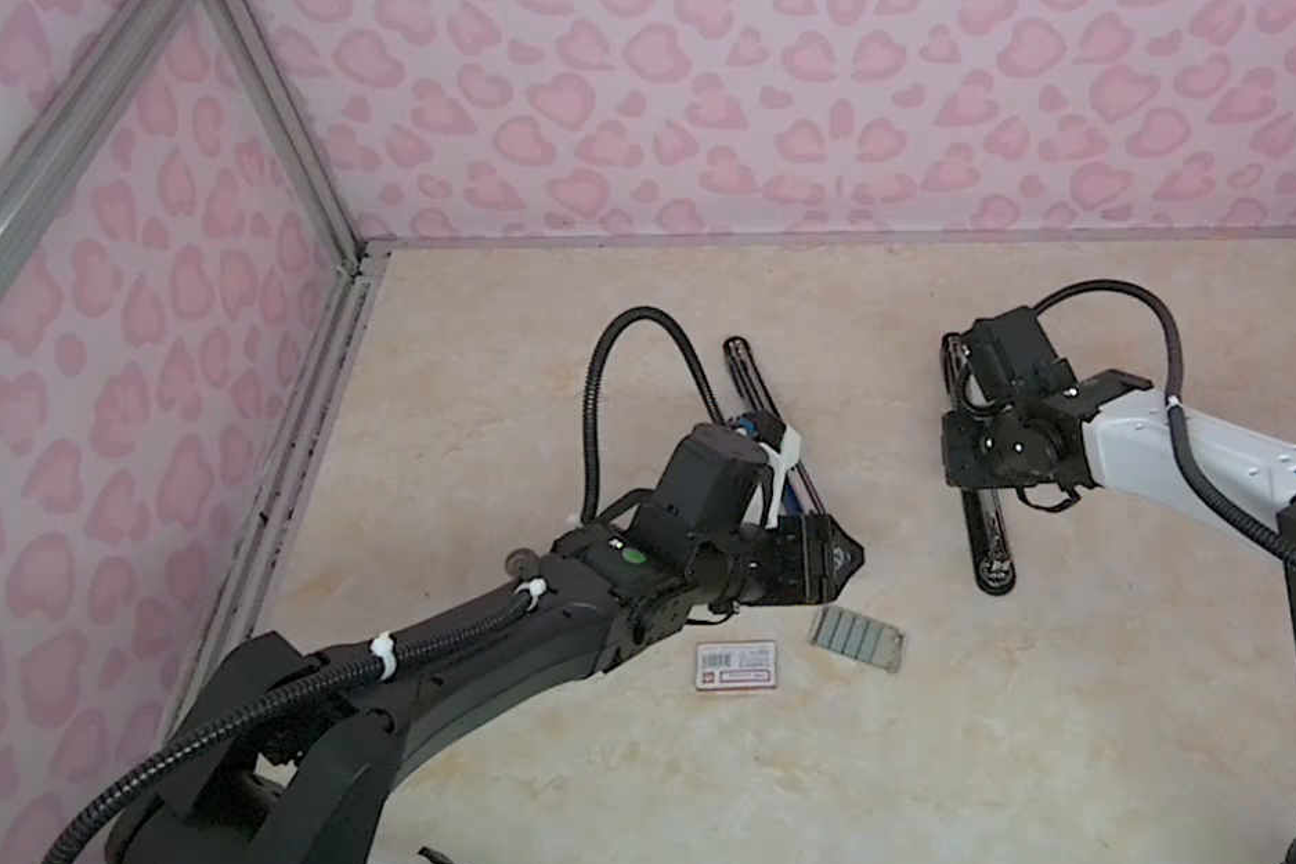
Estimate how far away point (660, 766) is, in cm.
84.9
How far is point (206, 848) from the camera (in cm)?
43.8
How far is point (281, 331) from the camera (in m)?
1.134
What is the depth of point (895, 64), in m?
1.083
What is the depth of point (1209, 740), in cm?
86.5
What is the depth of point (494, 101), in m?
1.106
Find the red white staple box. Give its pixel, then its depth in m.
(719, 665), 0.888 m
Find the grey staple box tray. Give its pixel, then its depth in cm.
(858, 636), 91.8 cm
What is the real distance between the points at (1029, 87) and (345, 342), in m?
0.806
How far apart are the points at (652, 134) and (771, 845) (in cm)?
71.8
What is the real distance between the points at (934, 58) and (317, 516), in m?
0.770
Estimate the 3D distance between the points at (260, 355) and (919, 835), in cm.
80.5
